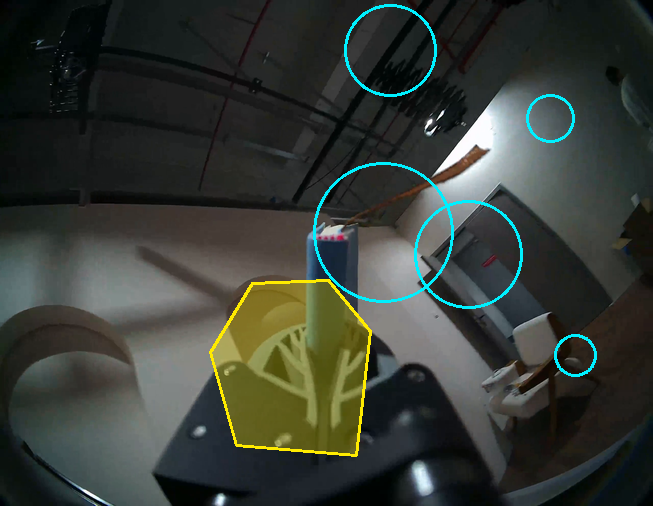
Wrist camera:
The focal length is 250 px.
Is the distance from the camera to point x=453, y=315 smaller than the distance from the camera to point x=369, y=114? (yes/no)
yes
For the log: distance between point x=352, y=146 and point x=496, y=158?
217 centimetres
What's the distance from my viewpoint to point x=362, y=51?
238 centimetres
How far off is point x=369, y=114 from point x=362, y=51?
130 centimetres
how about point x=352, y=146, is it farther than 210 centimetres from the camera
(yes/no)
yes
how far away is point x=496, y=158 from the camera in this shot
314 centimetres
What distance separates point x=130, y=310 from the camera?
115 centimetres
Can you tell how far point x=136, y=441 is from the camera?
88 centimetres
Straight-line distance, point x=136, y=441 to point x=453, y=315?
342 centimetres
